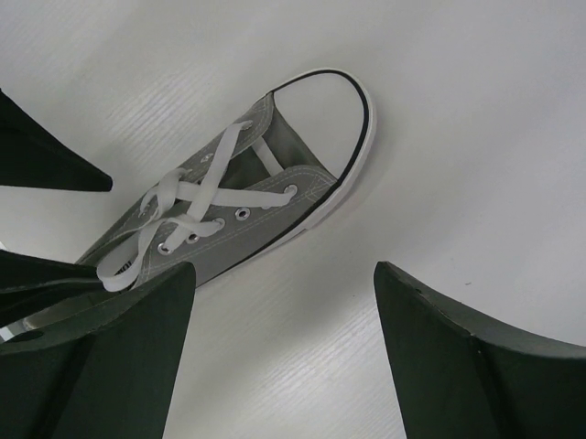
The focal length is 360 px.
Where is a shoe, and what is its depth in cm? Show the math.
Pixel: (284, 165)
Edges: (200, 149), (277, 245)
Size in the image = sqrt((277 - 200)**2 + (245 - 149)**2) = 123 px
True size ~ 8.2 cm
Depth = focal length * true size / size in the image = 360 * 8.2 / 123 = 24.0 cm
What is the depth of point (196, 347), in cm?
27.7
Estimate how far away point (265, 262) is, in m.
0.27
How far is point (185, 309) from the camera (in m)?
0.13
